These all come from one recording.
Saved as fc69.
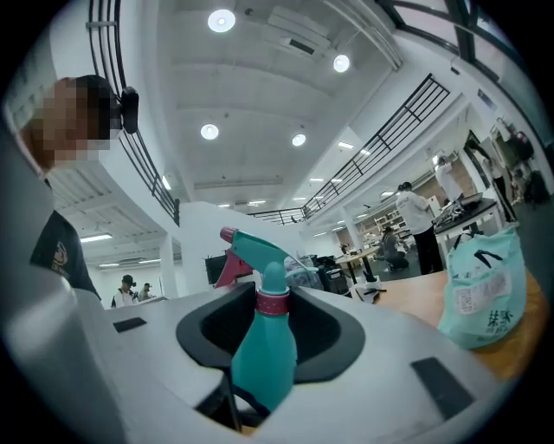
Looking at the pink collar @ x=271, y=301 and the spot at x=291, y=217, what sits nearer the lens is the pink collar @ x=271, y=301.
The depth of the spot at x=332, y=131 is 387 cm.
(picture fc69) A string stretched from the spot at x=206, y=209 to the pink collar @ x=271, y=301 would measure 392 cm.
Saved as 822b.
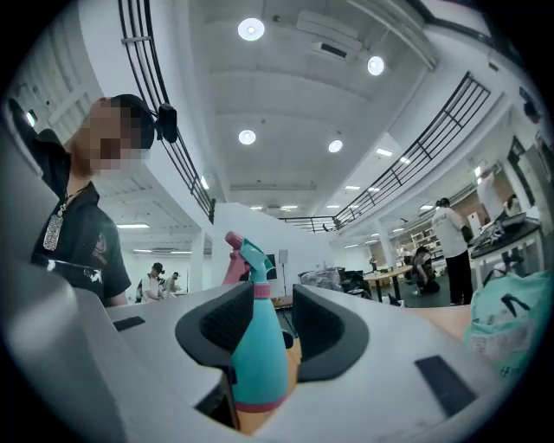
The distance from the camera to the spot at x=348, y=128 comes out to 324 cm.
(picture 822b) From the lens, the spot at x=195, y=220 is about 264 cm away.
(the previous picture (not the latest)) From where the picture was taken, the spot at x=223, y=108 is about 284 cm away.
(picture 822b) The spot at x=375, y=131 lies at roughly 313 cm from the camera.
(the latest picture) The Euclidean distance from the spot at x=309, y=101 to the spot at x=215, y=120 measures 254 cm.
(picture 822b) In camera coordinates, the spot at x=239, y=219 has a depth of 375 cm.
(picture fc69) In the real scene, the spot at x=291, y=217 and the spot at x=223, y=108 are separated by 480 cm, point to point.
